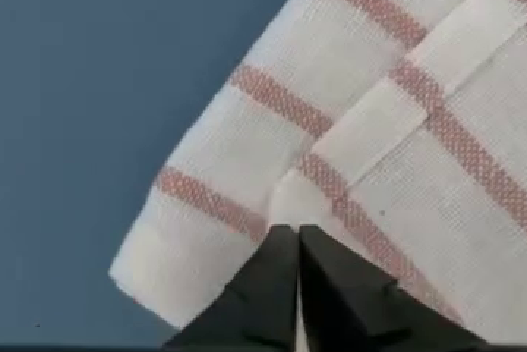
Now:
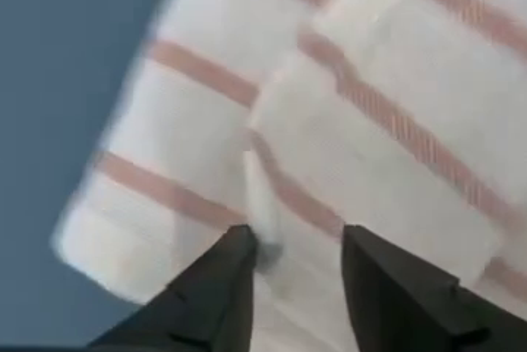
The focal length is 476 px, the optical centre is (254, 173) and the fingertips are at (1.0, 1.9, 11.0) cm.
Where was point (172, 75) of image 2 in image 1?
[250, 101]
